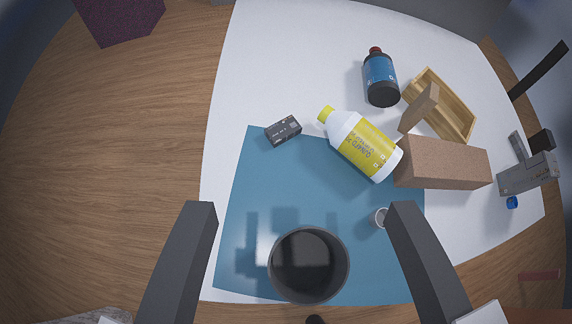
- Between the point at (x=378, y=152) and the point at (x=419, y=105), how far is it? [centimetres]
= 12
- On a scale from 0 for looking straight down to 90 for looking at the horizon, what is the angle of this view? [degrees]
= 21
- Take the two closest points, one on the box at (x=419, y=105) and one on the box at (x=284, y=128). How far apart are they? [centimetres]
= 19
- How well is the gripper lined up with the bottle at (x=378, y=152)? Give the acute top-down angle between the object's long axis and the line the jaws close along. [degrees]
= 41
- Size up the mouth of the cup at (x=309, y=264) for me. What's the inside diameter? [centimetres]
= 9
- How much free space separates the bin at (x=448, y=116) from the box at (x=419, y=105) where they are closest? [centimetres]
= 3
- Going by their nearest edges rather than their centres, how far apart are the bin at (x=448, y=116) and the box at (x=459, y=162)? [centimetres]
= 1
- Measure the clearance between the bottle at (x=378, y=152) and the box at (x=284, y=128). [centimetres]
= 3
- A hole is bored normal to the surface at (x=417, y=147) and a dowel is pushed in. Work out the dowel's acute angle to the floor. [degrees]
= 90
